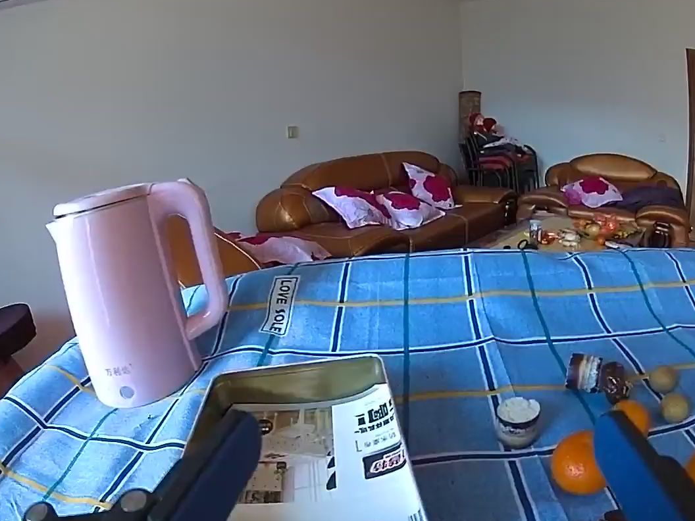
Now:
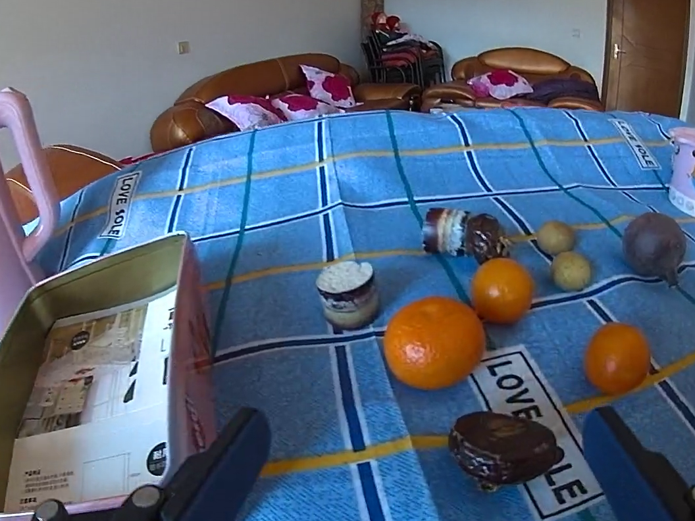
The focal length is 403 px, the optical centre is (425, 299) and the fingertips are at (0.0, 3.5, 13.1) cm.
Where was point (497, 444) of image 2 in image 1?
out of view
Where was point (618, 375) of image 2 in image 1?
out of view
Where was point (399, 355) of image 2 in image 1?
[565, 472]
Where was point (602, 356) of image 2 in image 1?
out of view
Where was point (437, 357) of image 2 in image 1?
[591, 474]
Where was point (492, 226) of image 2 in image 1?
[620, 372]
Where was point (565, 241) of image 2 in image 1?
[670, 383]
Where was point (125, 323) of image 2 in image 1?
[311, 420]
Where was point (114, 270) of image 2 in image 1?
[305, 374]
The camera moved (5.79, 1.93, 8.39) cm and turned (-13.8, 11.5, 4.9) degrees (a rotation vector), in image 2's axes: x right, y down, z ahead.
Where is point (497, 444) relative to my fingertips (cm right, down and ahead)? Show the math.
Same point in image 1: out of view, so can't triangulate
Depth ~ 13.5 cm
Right of the camera ~ 2.6 cm
Down from the camera ~ 5.2 cm
Offset = (right, down, depth) - fingertips = (2.6, 5.2, 13.5) - (0.0, 3.5, 13.1) = (2.6, 1.7, 0.4) cm
Between the fingers? maybe
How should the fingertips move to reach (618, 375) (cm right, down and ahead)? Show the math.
Same point in image 1: out of view, so can't triangulate
Depth ~ 17.0 cm
Right of the camera ~ 9.0 cm
Down from the camera ~ 3.5 cm
Offset = (right, down, depth) - fingertips = (9.0, 3.5, 17.0) - (0.0, 3.5, 13.1) = (9.0, 0.0, 3.9) cm
Between the fingers? no
